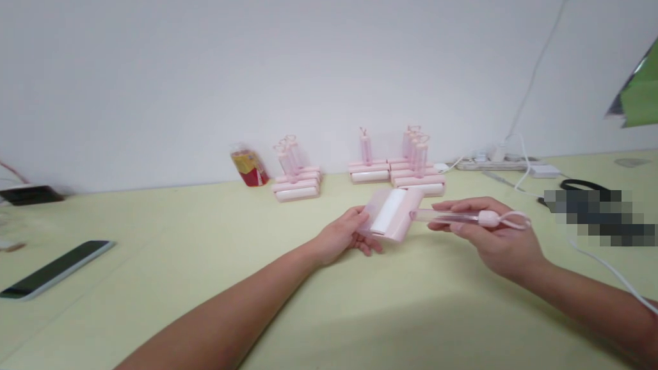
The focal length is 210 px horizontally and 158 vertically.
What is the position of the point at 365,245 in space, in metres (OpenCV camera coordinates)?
(0.064, 0.142, 0.359)

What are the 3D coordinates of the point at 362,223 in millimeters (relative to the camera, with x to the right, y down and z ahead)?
(54, 81, 321)

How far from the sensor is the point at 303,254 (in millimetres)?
299

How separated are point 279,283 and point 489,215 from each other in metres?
0.277

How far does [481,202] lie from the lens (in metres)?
0.222

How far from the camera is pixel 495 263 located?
19.4 centimetres

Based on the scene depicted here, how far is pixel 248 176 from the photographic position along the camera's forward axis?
2.254 feet

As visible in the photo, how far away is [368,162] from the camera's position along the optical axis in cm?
59.4

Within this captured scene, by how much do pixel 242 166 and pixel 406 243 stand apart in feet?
1.780

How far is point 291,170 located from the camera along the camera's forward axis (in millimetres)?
550

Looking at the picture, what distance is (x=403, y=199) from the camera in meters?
0.318

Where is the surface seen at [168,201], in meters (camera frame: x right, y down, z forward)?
(-0.458, 0.065, 0.643)

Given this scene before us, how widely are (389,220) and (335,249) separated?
9.7 centimetres

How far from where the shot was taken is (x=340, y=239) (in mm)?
303

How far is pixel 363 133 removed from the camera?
544mm
